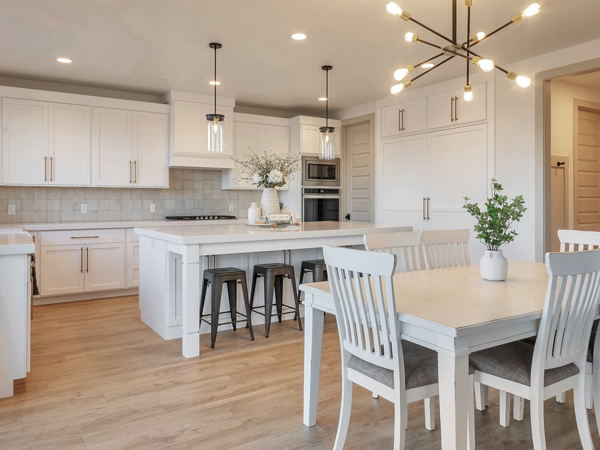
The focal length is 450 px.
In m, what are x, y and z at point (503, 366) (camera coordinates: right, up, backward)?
(0.78, -0.54, -1.71)

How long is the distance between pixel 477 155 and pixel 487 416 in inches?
123

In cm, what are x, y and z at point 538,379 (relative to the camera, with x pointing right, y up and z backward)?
(85, -55, -158)

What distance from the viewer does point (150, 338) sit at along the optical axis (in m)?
3.56

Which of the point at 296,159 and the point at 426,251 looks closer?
the point at 426,251

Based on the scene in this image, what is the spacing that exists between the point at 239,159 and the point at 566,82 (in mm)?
4070

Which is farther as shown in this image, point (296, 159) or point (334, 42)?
point (296, 159)

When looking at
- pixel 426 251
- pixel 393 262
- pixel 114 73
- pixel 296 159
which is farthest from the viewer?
pixel 296 159

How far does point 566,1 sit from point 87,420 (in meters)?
3.83

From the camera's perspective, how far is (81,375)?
2.84m

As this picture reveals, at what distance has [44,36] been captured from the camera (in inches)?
147

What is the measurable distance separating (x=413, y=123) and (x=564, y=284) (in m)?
4.13

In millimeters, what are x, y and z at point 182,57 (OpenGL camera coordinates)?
(-1099, 1562, -4246)

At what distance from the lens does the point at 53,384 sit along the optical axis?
2.69 metres

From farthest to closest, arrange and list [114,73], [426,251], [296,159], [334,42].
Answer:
[296,159], [114,73], [334,42], [426,251]

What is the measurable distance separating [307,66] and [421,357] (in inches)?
137

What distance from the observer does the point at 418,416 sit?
2.26 m

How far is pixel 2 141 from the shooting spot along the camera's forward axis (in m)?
4.73

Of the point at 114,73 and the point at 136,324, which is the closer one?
the point at 136,324

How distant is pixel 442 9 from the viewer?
3169 mm

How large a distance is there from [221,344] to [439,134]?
3.34m

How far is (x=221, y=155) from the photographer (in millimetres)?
5823

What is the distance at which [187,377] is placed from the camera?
2.78m
